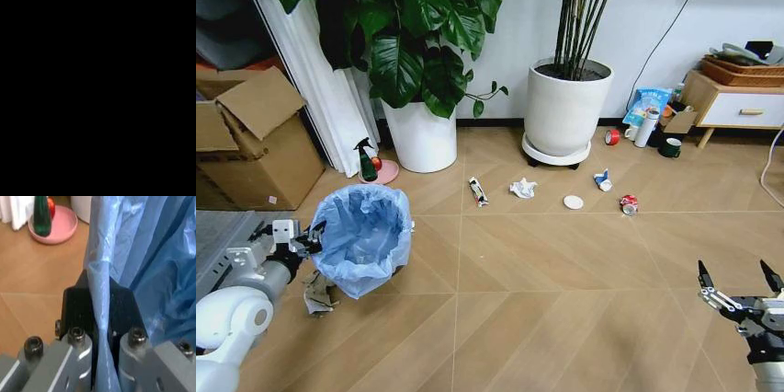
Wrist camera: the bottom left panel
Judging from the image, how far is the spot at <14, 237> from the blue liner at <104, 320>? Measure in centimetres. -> That's roughly 84.3cm.
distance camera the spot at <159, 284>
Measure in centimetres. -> Its depth is about 21.4cm.
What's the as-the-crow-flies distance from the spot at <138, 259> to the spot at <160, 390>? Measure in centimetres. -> roughly 12.0cm
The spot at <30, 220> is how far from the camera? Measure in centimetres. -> 86.9cm, roughly.
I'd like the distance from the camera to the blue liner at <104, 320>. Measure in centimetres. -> 10.0cm, roughly.
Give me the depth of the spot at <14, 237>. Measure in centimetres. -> Roughly 84.3cm.
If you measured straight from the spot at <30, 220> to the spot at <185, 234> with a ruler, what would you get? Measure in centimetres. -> It's about 79.5cm.
